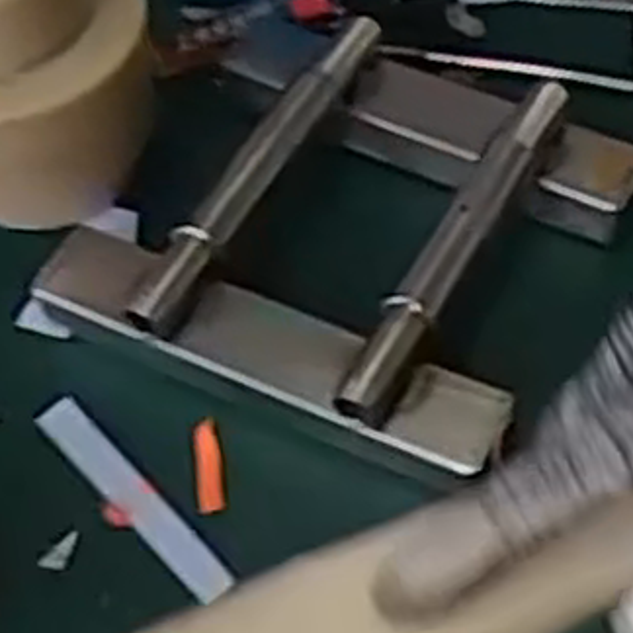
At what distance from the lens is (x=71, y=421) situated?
57.9cm

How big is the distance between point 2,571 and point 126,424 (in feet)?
0.229

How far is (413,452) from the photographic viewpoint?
54.1 centimetres

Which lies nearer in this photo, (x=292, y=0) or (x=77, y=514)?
(x=77, y=514)

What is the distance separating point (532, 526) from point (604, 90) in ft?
1.182

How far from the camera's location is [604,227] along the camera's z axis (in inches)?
24.08

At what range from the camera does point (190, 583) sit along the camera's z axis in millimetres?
545

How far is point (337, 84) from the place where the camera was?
623mm

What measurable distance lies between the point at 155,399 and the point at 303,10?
0.208m

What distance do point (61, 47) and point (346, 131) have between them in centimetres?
13.1

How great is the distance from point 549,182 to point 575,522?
0.289 m

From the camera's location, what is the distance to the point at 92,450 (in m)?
0.571

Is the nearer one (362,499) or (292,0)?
(362,499)

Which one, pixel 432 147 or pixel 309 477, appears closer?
pixel 309 477

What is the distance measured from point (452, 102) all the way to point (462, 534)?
0.343 metres

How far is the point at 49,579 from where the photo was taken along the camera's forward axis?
0.548m

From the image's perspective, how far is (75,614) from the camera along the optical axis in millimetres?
542

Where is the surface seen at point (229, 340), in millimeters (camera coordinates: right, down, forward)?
(-32, 9, 565)

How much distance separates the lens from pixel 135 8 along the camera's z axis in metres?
0.590

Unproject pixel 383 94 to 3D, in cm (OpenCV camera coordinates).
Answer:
(2.9, -9.6, 64.0)

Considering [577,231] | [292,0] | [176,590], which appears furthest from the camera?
[292,0]

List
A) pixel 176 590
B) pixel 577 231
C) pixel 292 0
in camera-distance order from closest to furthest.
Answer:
pixel 176 590 → pixel 577 231 → pixel 292 0

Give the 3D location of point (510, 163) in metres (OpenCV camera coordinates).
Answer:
(0.077, -0.061, 0.584)
